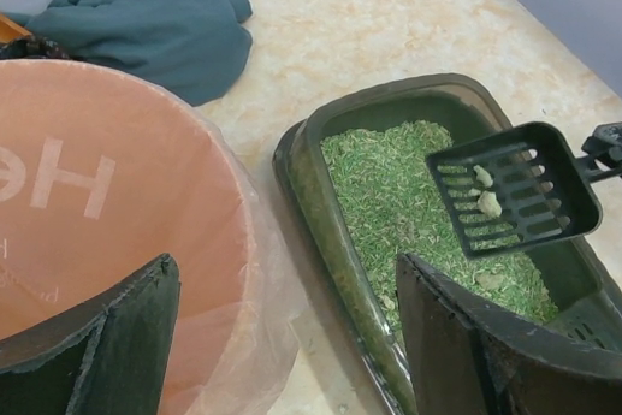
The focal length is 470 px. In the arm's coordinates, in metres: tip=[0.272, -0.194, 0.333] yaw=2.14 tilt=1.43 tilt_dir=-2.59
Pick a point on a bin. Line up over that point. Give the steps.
Bin: pixel (76, 156)
Going straight down, the gripper lands at: (269, 339)
Offset right in the picture ~ -0.126 m
Offset up in the picture ~ 0.121 m
Picture right, in the arm's axes = (cos(yaw), sin(yaw)) = (cos(2.14), sin(2.14)) = (-0.539, 0.842)
Picture up, in the arm's axes = (-sin(yaw), cos(yaw)) = (-0.842, -0.539)
Move = offset right * picture right + offset up * picture up = -0.126 * (-0.539, 0.842) + 0.121 * (-0.842, -0.539) = (-0.034, -0.171) m
New position = tip + move = (0.272, -0.194) + (-0.034, -0.171) = (0.238, -0.365) m
Distance to move = sqrt((-0.034)**2 + (-0.171)**2) = 0.174 m
Already lined up (within 0.02 m)? 0.174 >= 0.02, so no
